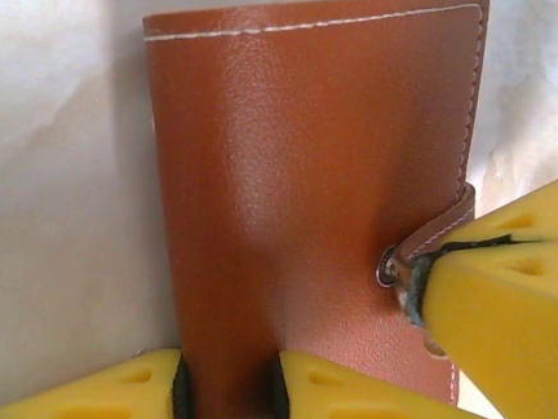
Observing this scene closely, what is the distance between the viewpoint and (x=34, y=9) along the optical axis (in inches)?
2.52

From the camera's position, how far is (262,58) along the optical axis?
71 mm

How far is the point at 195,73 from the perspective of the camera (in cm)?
6.7

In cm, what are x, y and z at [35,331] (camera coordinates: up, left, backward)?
(-1.8, 3.6, -7.3)

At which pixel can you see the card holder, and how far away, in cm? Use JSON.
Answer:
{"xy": [313, 198], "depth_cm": 8.5}

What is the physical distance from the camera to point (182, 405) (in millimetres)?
84

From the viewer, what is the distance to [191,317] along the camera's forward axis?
80mm

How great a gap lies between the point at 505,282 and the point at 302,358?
1.33 inches

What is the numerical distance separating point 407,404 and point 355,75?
5.0 centimetres

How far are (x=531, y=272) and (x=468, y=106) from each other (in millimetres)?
41

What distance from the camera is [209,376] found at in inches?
3.29

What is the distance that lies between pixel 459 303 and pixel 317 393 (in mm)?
28

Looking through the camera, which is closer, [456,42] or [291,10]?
[291,10]

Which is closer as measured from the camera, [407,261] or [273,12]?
[273,12]

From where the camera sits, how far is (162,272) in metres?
0.087

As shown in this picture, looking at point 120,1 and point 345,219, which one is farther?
point 345,219

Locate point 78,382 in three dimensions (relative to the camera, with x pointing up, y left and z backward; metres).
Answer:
(-0.026, 0.030, -0.074)

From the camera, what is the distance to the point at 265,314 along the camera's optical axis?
8.6cm
